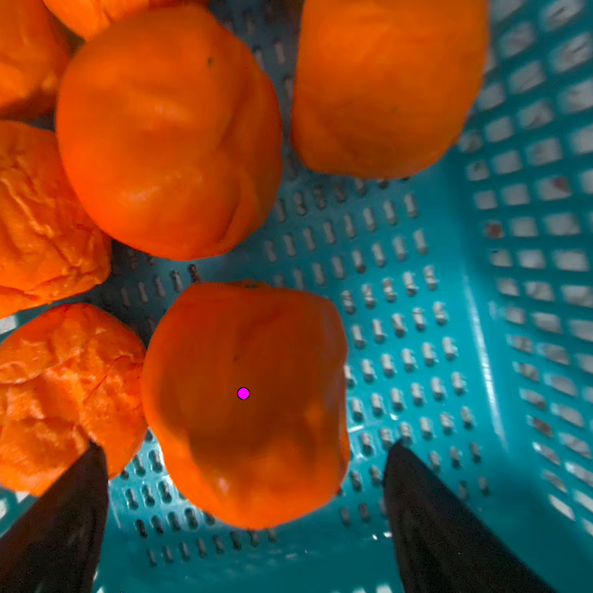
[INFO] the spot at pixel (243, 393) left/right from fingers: Left: 0.3 cm.
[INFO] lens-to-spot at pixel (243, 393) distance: 9.0 cm.
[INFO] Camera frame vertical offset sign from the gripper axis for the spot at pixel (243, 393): Up.
